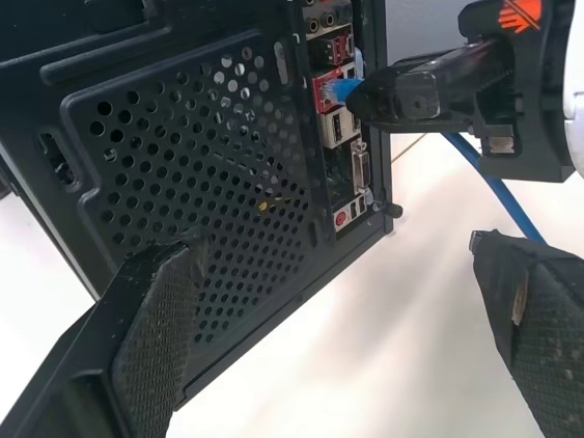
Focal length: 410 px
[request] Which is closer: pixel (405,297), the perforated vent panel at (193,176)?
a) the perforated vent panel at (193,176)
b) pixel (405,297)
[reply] a) the perforated vent panel at (193,176)
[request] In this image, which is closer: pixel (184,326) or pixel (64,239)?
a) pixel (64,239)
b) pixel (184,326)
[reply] b) pixel (184,326)
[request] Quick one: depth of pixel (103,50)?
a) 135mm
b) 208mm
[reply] a) 135mm
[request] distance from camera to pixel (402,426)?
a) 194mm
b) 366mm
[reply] a) 194mm
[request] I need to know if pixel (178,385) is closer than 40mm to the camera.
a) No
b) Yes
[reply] a) No
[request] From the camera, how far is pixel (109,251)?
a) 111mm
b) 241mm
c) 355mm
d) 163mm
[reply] d) 163mm
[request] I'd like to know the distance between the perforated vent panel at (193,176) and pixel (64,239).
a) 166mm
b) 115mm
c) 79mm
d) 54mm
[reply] d) 54mm
